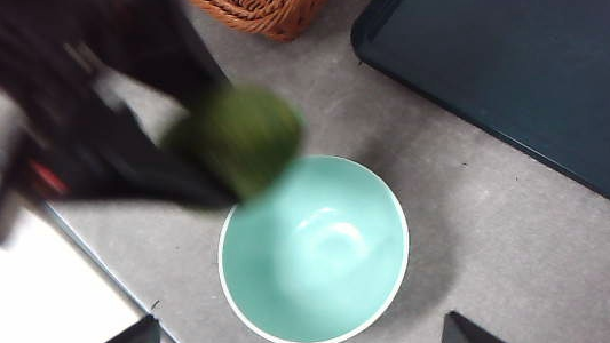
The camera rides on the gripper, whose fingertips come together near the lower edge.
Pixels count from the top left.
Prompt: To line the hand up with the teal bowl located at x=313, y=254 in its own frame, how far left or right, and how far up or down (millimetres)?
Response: Shift 8 mm to the right and 92 mm down.

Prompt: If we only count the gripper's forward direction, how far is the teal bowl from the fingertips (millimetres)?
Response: 225 mm.

